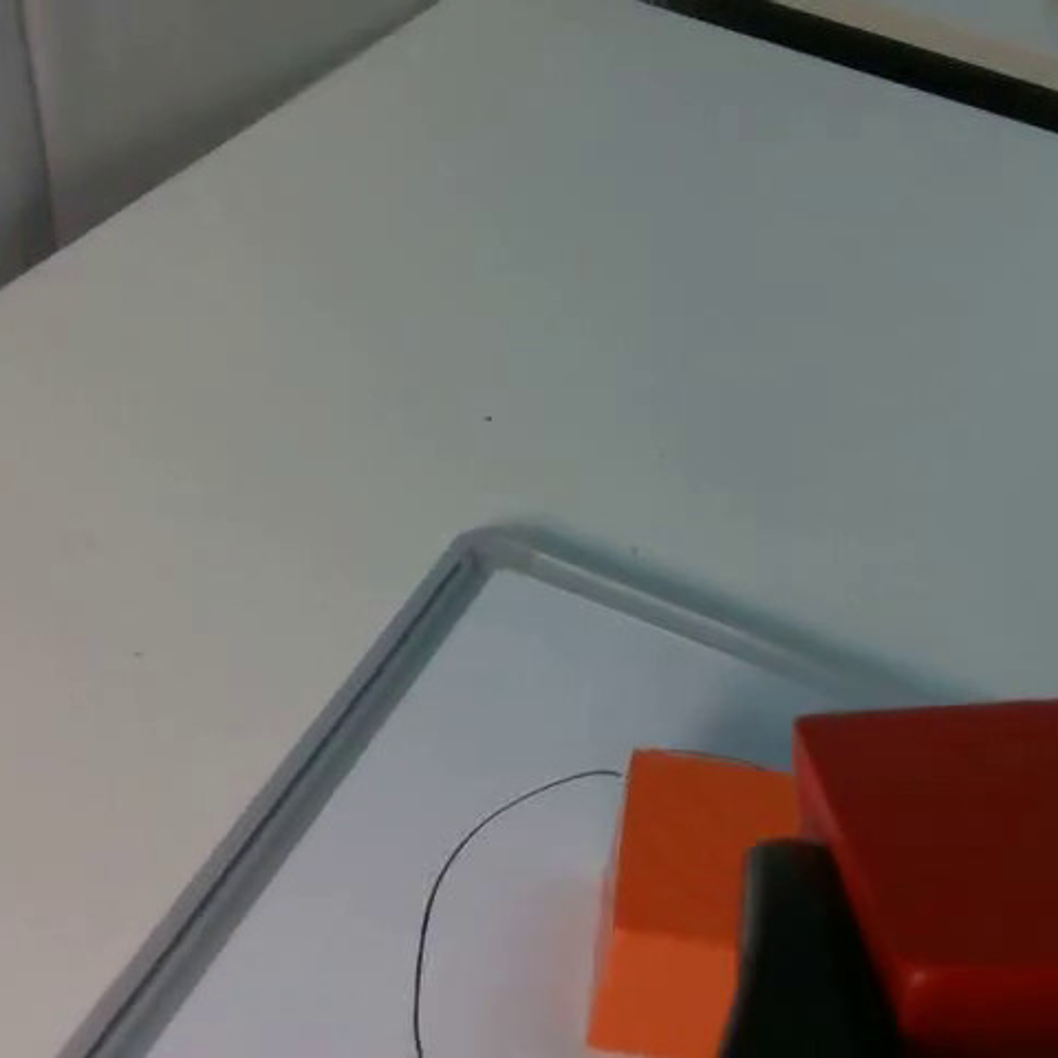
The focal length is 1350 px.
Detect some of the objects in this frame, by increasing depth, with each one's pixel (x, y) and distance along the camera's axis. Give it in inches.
orange cube: [666, 966], 11.7 in
whiteboard: [534, 682], 16.0 in

